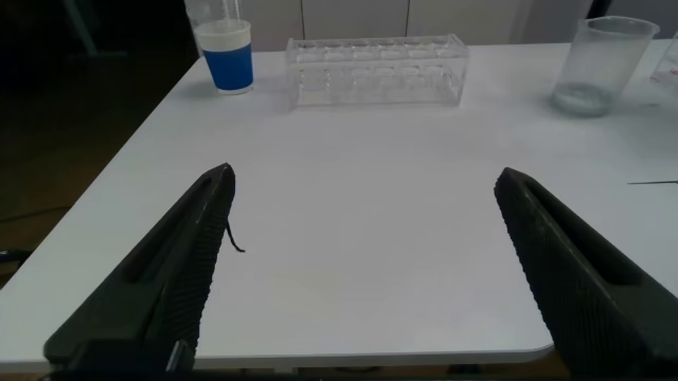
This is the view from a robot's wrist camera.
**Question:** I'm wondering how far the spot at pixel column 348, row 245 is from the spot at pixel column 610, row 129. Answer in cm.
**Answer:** 37.3 cm

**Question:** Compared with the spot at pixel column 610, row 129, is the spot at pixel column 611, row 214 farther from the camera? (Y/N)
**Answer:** N

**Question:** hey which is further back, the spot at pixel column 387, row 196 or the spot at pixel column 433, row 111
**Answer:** the spot at pixel column 433, row 111

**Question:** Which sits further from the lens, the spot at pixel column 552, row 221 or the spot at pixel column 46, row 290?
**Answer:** the spot at pixel column 46, row 290

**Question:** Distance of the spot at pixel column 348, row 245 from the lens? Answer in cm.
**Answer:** 29.2 cm

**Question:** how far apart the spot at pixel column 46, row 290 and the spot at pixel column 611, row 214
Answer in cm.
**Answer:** 48.5 cm

